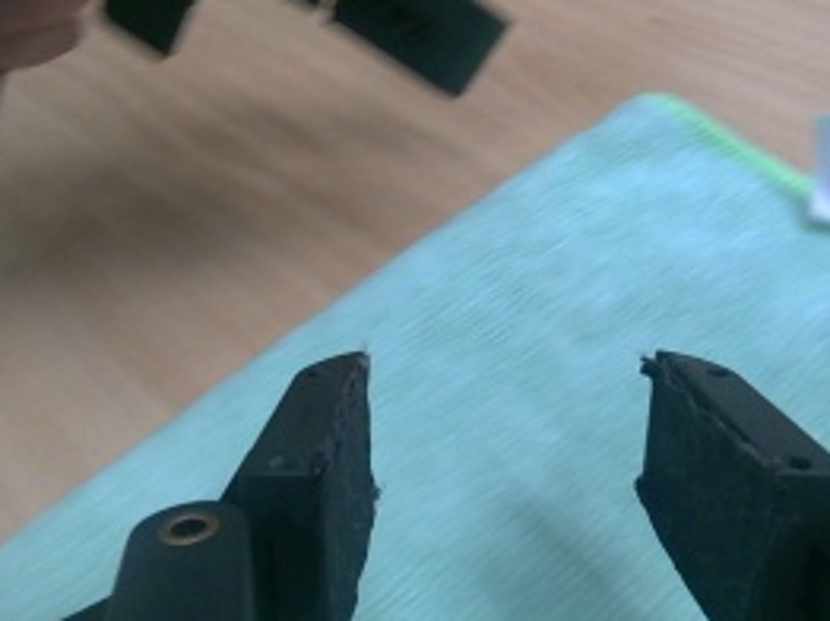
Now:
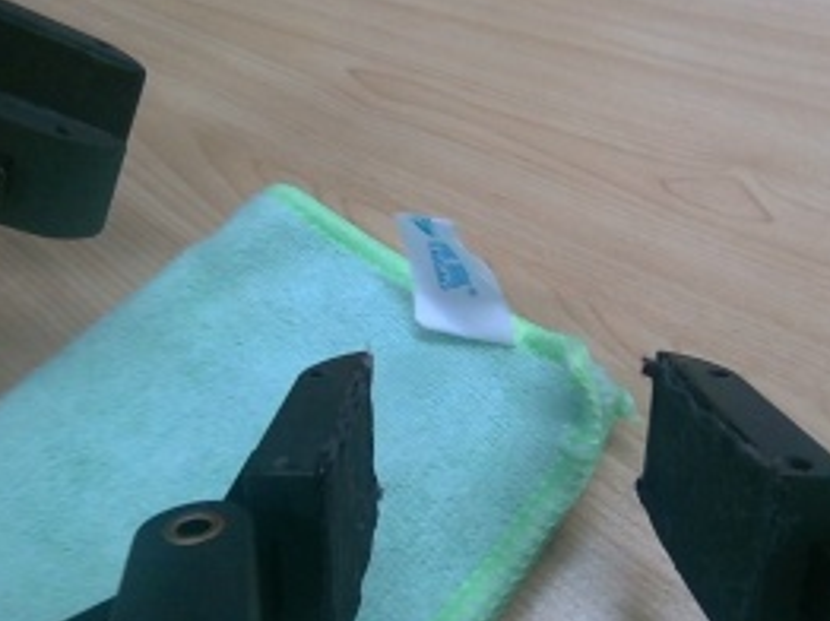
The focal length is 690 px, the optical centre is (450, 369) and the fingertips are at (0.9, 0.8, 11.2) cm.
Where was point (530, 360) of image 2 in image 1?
out of view
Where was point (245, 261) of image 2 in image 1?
[629, 152]
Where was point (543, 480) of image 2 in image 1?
out of view
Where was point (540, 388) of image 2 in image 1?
out of view
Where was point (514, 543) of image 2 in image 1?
out of view
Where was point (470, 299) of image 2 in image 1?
out of view
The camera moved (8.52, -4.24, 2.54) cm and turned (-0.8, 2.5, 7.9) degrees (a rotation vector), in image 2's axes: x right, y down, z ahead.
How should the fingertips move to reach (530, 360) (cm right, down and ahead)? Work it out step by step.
In image 1: out of view, so can't triangulate
Depth by eye ~ 14.7 cm
Right of the camera = (x - centre x) * depth / focal length = (530 - 450) * 14.7 / 690 = 1.7 cm
Down from the camera = (y - centre y) * depth / focal length = (360 - 369) * 14.7 / 690 = -0.2 cm
From the fingertips = (right, down, depth) - fingertips = (1.7, -0.2, 14.7) - (0.9, 0.8, 11.2) = (0.8, -1.0, 3.5) cm
Between the fingers? no
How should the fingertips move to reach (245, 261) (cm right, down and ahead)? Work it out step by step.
In image 1: (629, 152)
Lens distortion: small
With the camera's turn undone = (629, 152) rotated by (0.8, -2.5, -7.9) degrees = (566, 123)
Shift in x = 566 - 245 = 321 px
Pixels from centre = 566 - 450 = 116 px
Depth = (focal length * move right - pixels from centre * move ahead) / shift = (690 * 8.52 - 116 * 2.54) / 321 = (5878.8 - 294.64) / 321 = 5584.16 / 321 = 17.4 cm
Right of the camera = (x - centre x) * depth / focal length = (245 - 450) * 17.4 / 690 = -5.2 cm
Down from the camera = (y - centre y) * depth / focal length = (261 - 369) * 17.4 / 690 = -2.7 cm
From the fingertips = (right, down, depth) - fingertips = (-5.2, -2.7, 17.4) - (0.9, 0.8, 11.2) = (-6.1, -3.5, 6.2) cm
Between the fingers? no
